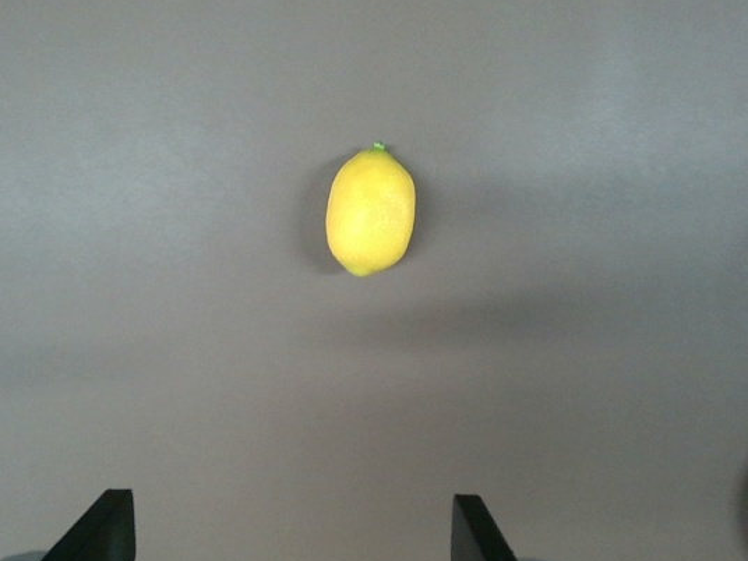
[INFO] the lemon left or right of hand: Right
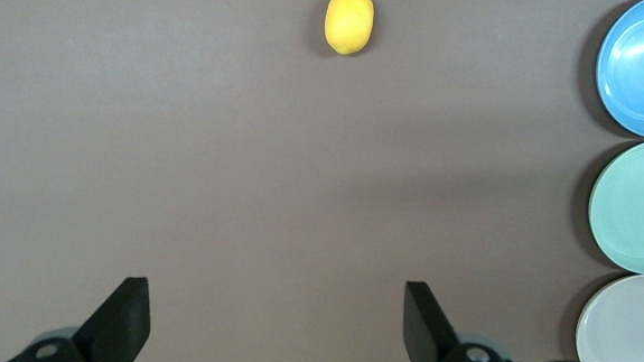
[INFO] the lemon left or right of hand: Right
